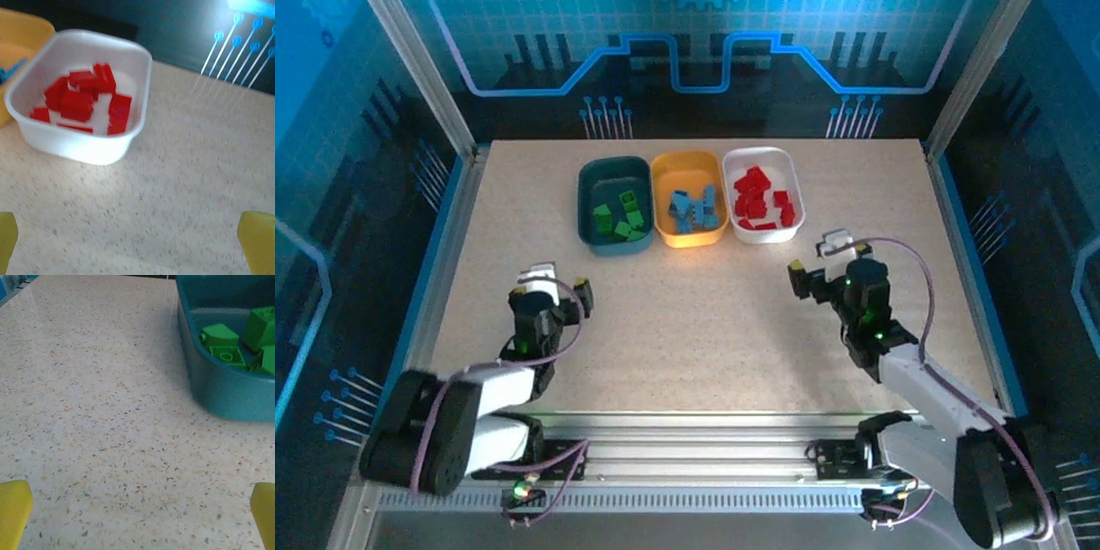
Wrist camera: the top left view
Guess how far the white tray at x=80, y=146 is from the lens.
1) 10.2 cm
2) 6.6 cm
3) 16.0 cm
4) 24.9 cm
=> 4
Find the true width of the white tray at x=80, y=146.
1) 10.2 cm
2) 26.8 cm
3) 16.5 cm
=> 3
